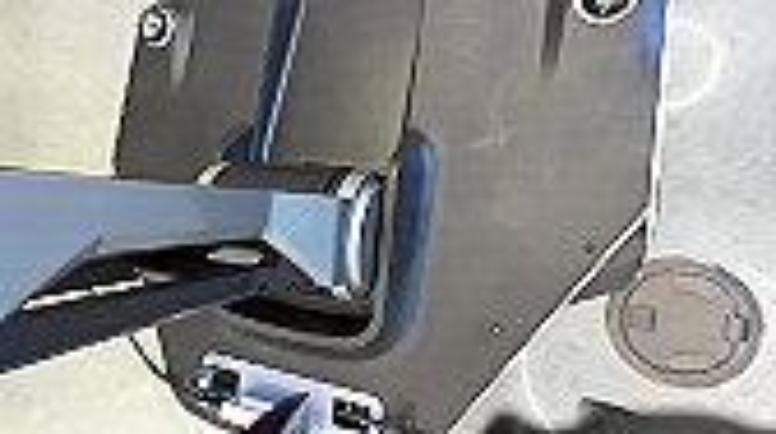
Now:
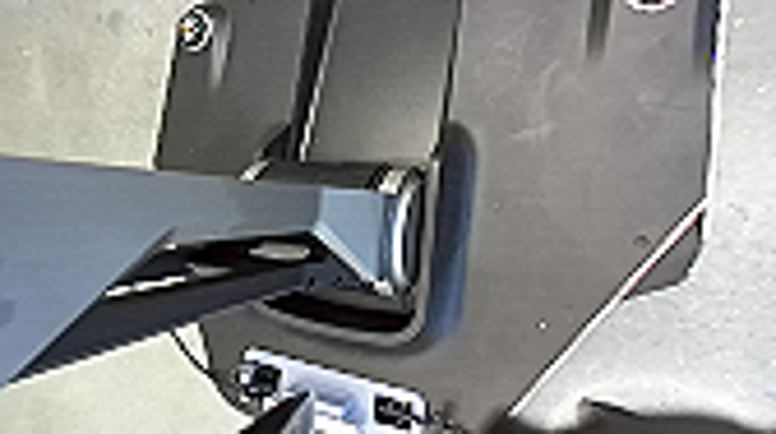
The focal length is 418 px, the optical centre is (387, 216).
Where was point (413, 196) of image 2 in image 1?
[371, 200]
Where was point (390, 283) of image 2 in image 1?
[347, 288]
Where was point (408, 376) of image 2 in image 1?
[368, 380]
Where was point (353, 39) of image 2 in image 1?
[317, 41]
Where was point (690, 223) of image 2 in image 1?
[634, 230]
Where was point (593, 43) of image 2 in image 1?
[547, 54]
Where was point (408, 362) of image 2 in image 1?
[367, 366]
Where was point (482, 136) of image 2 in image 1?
[441, 142]
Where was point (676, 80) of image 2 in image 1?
[624, 93]
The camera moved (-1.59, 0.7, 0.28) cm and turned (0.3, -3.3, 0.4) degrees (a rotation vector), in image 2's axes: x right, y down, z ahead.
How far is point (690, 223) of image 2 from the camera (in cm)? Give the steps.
Same point in image 1: (634, 230)
Lens distortion: small
With the camera's turn undone = (634, 230) rotated by (-0.3, 3.3, -0.4) degrees = (668, 231)
Disparity in x = 668 − 690 = -22 px
Pixels from centre = 668 − 387 = 281 px
Depth = (focal length × move right − pixels from centre × move ahead) / disparity = (418 × (-1.59) − 281 × 0.28) / (-22) = (-664.62 − 78.68) / (-22) = -743.3 / (-22) = 33.8 cm
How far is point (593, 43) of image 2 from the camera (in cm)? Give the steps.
Same point in image 1: (547, 54)
Lens distortion: small
With the camera's turn undone = (547, 54) rotated by (-0.3, 3.3, -0.4) degrees = (574, 51)
Disparity in x = 574 − 593 = -19 px
Pixels from centre = 574 − 387 = 187 px
Depth = (focal length × move right − pixels from centre × move ahead) / disparity = (418 × (-1.59) − 187 × 0.28) / (-19) = (-664.62 − 52.36) / (-19) = -716.98 / (-19) = 37.7 cm
